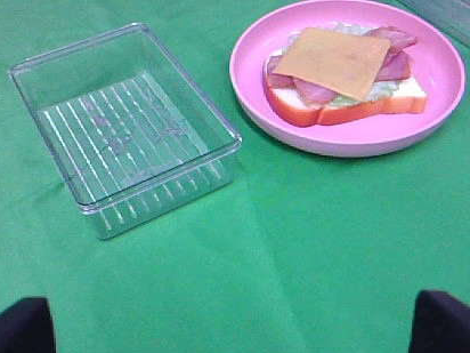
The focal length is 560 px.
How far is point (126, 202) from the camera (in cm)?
43.1
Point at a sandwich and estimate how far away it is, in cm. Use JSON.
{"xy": [345, 73], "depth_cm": 50.6}
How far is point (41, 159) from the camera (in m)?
0.493
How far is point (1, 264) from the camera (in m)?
0.424
